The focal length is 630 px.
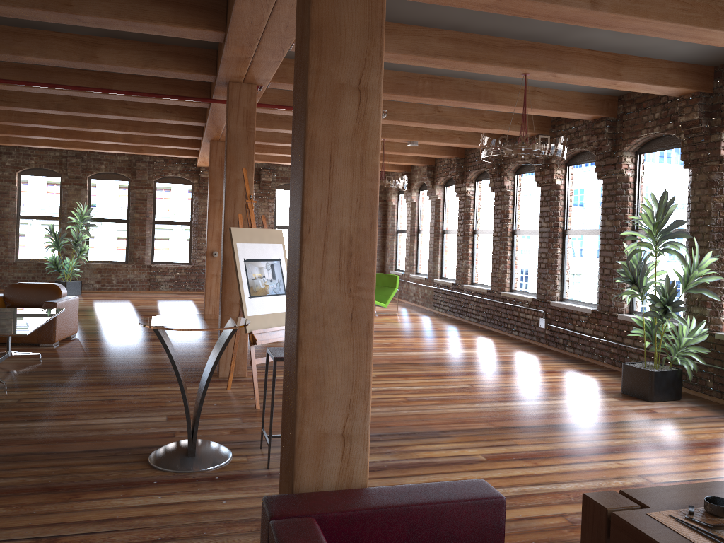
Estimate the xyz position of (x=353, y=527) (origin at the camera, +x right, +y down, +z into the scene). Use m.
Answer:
(-0.03, 0.96, 2.10)

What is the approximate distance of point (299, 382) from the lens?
89.7 inches

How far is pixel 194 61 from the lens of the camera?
21.0 ft

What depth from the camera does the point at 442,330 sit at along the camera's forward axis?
10553 mm

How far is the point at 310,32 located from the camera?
2267mm

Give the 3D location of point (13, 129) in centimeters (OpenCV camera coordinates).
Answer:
(-622, -203, 1120)

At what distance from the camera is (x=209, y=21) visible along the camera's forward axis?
5.00 metres

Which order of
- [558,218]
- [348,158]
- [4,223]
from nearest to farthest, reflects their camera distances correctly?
[348,158] < [558,218] < [4,223]

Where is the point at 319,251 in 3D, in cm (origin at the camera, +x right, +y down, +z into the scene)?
(-15, 3, 229)

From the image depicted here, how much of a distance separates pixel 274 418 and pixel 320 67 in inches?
142

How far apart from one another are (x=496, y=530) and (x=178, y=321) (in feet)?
8.47

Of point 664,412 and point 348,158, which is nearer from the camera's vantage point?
point 348,158

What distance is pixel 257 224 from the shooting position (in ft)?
51.8

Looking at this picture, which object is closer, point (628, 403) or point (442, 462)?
point (442, 462)

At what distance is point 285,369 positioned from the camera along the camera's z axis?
2.49 meters

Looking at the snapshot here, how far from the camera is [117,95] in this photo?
7.59 meters

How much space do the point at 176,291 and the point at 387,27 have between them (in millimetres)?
11335

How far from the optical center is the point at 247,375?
22.0 feet

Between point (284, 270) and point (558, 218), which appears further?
point (558, 218)

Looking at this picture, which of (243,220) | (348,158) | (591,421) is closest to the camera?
(348,158)

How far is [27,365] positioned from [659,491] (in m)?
6.46

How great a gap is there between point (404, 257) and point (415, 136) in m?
5.86

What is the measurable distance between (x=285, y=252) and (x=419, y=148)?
6.23m
